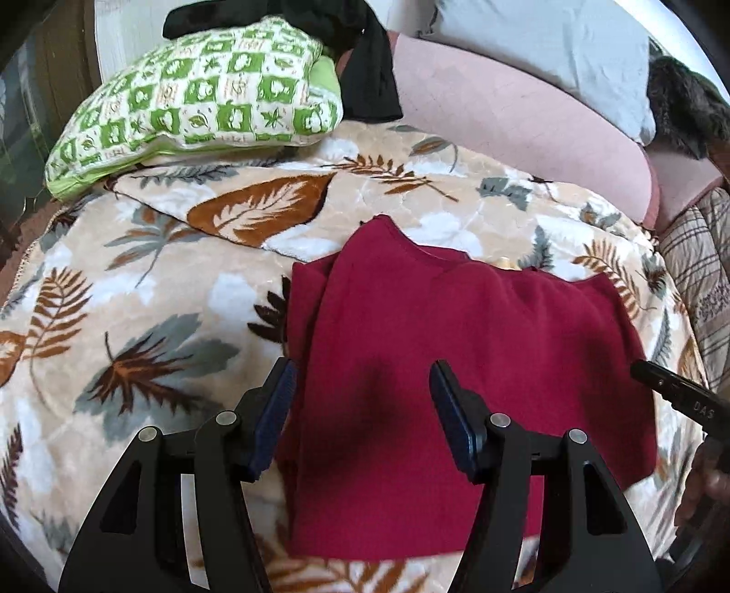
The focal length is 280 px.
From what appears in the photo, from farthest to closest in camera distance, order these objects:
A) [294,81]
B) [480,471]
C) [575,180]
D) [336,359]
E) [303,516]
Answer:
[575,180] → [294,81] → [336,359] → [303,516] → [480,471]

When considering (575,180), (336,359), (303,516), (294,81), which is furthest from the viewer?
(575,180)

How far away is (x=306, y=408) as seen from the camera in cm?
15.1

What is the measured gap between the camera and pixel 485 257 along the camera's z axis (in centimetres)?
29.3

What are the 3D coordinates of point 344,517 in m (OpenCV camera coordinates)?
(-0.010, 0.112, 0.111)

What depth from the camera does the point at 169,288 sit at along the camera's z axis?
21.9cm

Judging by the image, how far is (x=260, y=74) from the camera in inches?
9.34

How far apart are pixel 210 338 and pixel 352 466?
0.15 meters

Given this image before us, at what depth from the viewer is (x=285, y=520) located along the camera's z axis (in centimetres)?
13.2

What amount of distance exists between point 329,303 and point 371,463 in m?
0.10

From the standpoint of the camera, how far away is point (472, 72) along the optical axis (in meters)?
0.33

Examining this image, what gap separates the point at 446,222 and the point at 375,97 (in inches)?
9.09

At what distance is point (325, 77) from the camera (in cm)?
33.5

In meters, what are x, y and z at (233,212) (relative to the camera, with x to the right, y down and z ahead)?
(-0.138, -0.089, 0.266)

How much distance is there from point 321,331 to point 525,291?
0.18 meters

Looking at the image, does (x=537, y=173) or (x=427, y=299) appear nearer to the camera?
(x=427, y=299)

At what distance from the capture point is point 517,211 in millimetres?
312

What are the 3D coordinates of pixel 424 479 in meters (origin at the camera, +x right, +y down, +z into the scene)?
(0.033, 0.100, 0.128)

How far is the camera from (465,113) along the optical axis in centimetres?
35.8

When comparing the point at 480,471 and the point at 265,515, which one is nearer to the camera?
the point at 480,471

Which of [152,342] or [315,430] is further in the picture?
[152,342]

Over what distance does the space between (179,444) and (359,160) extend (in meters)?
0.40

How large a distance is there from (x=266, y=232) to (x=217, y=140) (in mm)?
160
